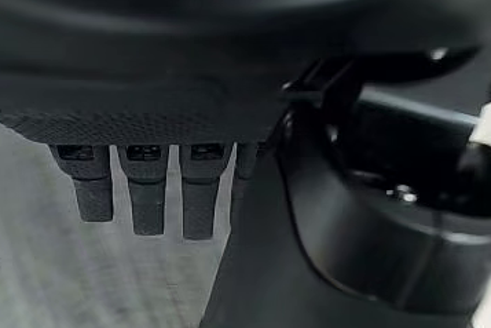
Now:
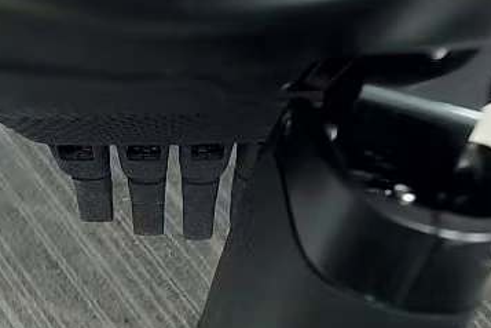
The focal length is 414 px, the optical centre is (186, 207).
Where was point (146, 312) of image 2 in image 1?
[142, 308]
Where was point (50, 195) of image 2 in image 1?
hidden
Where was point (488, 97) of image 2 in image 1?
on the gripper
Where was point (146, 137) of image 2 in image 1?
on the gripper
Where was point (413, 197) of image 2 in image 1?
on the gripper
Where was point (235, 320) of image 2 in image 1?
on the gripper
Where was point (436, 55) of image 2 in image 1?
on the gripper
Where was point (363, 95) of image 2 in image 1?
on the gripper
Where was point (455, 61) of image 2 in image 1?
on the gripper
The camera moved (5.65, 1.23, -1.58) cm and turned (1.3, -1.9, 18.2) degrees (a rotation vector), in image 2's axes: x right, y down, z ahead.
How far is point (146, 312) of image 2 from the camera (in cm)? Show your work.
Same point in image 1: (142, 308)
Lens distortion: small
With the camera's turn undone = (142, 308) rotated by (-1.3, 1.9, -18.2) degrees = (191, 324)
Disparity in x = 191 - 146 = 45 px
Pixels from centre = 191 - 186 = 5 px
Depth = (focal length * move right - pixels from centre * move ahead) / disparity = (414 * 5.65 - 5 * (-1.58)) / 45 = (2339.1 - (-7.9)) / 45 = 2347 / 45 = 52.2 cm
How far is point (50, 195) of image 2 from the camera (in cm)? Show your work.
Same point in image 1: hidden, so can't triangulate
Estimated depth ~ 57.3 cm
